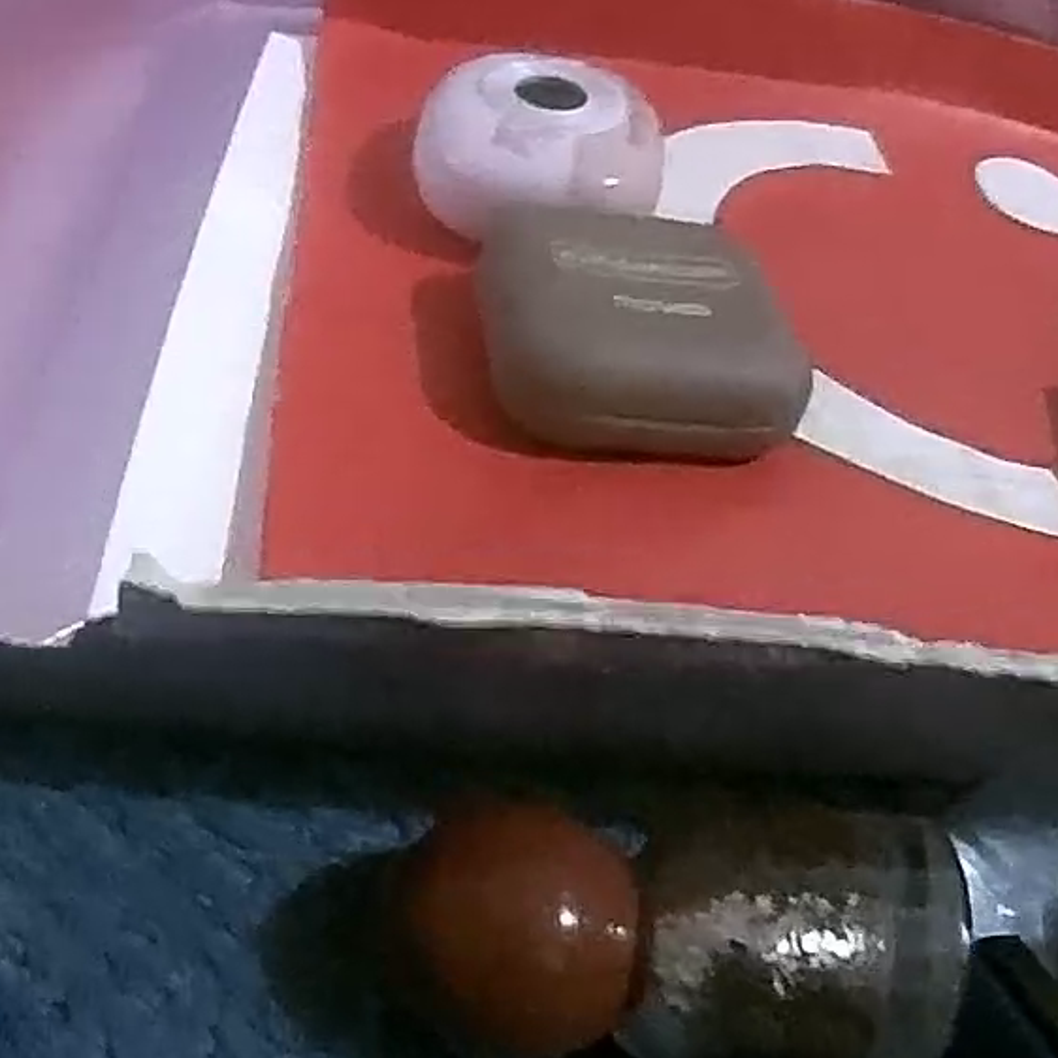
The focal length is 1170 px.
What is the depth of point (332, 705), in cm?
11.6
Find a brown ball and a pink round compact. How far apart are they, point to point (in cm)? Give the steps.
Brown ball: at (520, 912), depth ~ 10.2 cm
Pink round compact: at (511, 130), depth ~ 19.0 cm
Difference across the image ~ 11.1 cm
Depth difference = 19.0 - 10.2 = 8.8 cm
Distance = sqrt(difference across the image**2 + depth difference**2) = sqrt(11.1**2 + 8.8**2) = 14.2 cm
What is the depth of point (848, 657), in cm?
9.9
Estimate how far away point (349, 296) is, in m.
0.189
